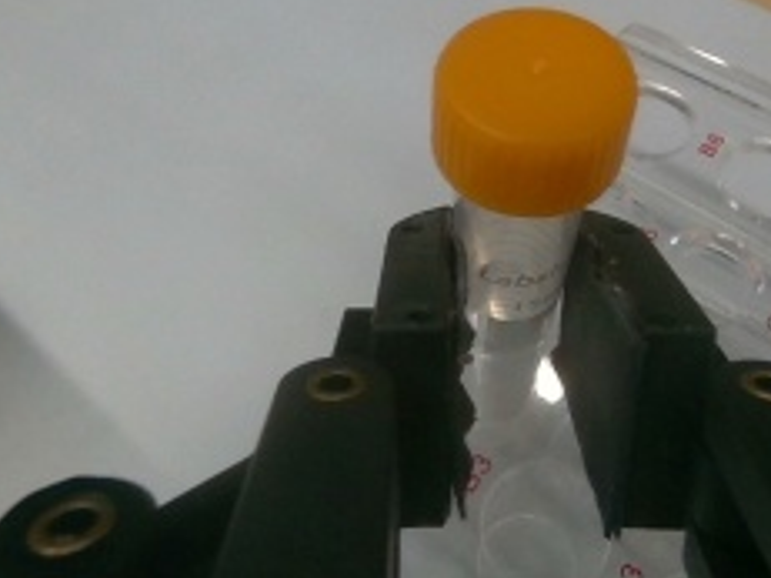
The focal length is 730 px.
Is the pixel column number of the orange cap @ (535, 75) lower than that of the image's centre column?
no
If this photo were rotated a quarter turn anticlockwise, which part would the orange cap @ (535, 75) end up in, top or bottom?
top
